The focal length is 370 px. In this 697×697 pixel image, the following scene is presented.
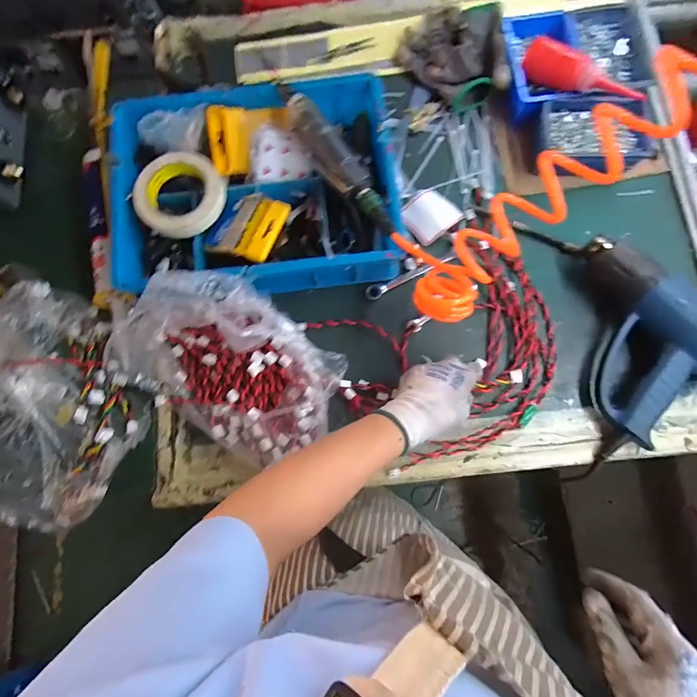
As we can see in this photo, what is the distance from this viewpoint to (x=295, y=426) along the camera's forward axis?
47.7 cm

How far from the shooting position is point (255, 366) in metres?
0.482

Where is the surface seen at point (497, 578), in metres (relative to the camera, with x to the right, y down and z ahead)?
(0.458, 0.705, 1.145)

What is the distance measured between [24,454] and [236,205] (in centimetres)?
44.1

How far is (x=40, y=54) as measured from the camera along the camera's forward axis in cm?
121.0

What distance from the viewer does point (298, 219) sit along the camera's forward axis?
1.804 ft

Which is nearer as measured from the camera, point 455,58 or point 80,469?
point 80,469

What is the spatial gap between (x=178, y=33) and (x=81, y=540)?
1.470 metres

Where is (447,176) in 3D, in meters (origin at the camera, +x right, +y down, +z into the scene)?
(0.153, -0.265, 0.575)

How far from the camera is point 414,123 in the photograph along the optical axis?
588 mm

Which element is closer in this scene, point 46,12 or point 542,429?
point 542,429

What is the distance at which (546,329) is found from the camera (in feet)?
1.713

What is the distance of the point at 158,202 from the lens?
1.672 feet

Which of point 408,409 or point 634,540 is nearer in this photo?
point 408,409

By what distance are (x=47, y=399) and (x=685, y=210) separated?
0.944m

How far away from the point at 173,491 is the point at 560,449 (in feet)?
1.690

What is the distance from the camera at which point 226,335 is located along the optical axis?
41.7 centimetres

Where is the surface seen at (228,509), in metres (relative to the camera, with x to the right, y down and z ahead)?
(-0.098, 0.130, 0.303)

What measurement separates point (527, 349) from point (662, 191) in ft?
1.126

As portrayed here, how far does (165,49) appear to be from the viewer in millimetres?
650

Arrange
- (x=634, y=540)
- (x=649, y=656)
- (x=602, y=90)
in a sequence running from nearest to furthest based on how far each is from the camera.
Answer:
(x=649, y=656), (x=602, y=90), (x=634, y=540)

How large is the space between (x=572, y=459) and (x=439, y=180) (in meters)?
0.441

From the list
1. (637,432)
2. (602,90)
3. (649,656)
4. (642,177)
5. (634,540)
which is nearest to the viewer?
(649,656)
